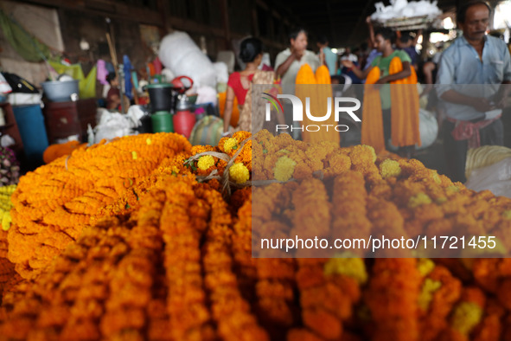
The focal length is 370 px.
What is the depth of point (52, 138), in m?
3.525
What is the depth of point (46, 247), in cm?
159.5
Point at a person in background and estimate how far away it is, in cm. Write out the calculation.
Pixel: (386, 78)
Opposite edges: (380, 29), (400, 154)
Apparent span = √((400 − 380)² + (154 − 29)²) = 127 px
Physical span ≈ 120.7 cm
Distance from the camera = focal length × physical span / apparent span = 370 × 120.7 / 127 = 351.6 cm
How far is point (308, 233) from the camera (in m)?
1.067
